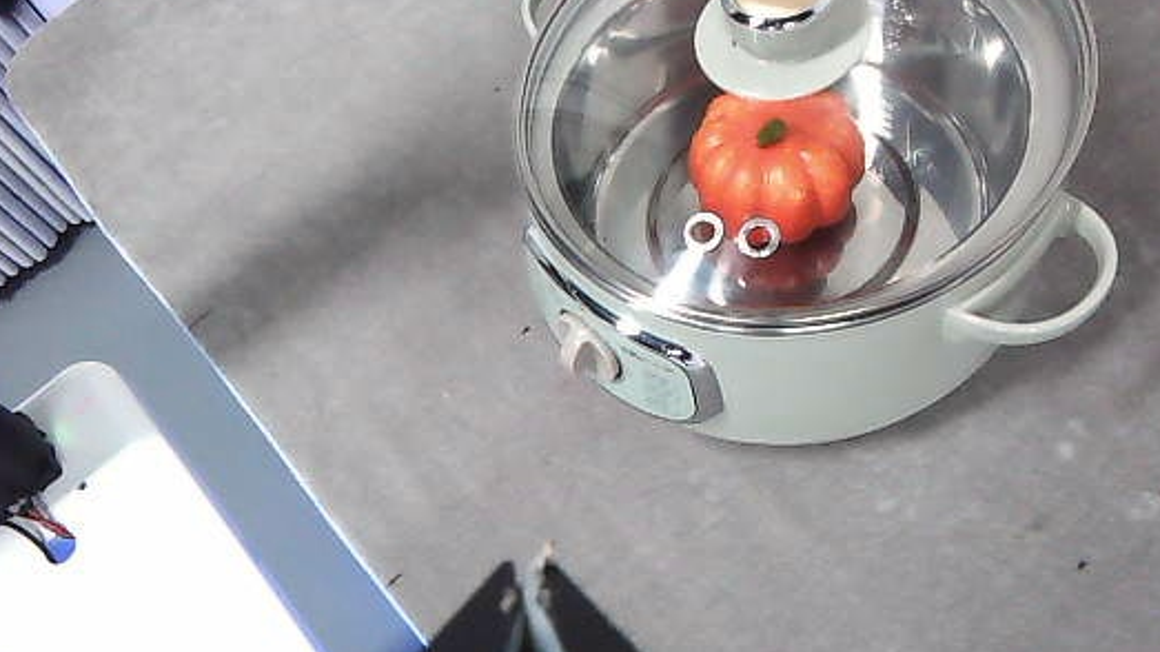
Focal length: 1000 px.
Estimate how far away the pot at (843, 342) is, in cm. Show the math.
Real size ≈ 22.5 cm
Edge pixels: (525, 187), (1087, 127)
Apparent size = √((1087 - 525)² + (187 - 127)²) = 565 px
Depth = focal length · real size / apparent size = 1000 · 22.5 / 565 = 39.8 cm
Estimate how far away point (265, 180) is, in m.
0.660
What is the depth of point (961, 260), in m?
0.386
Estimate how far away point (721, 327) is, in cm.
39.6
